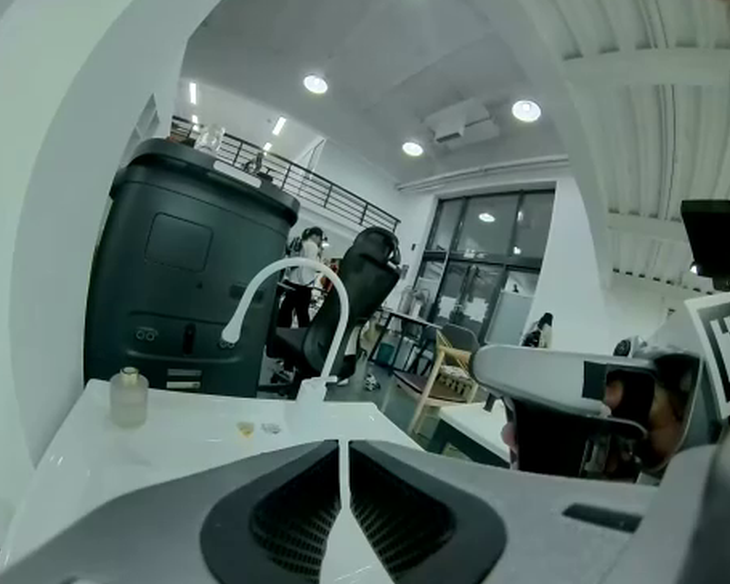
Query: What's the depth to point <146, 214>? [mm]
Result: 455 mm
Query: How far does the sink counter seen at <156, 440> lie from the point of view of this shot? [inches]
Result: 10.5 in
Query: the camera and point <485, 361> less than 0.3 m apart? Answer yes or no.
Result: yes
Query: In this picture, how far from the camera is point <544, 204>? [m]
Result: 4.601 m
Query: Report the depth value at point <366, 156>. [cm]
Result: 603.4 cm
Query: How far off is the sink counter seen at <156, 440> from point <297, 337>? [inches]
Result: 36.1 in
